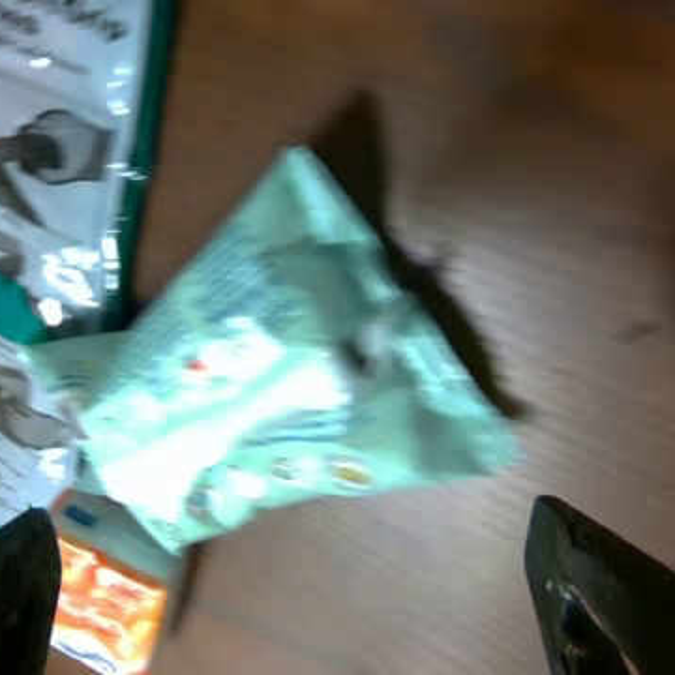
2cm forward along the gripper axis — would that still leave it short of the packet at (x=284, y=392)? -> yes
